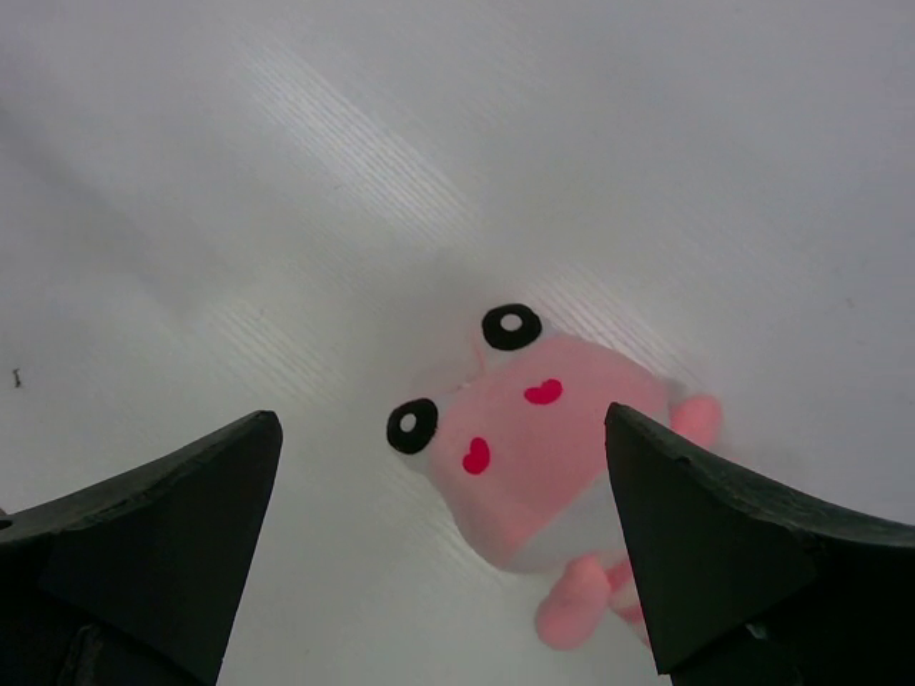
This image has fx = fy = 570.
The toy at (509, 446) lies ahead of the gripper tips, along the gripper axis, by 0.038 meters.
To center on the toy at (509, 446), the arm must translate right.
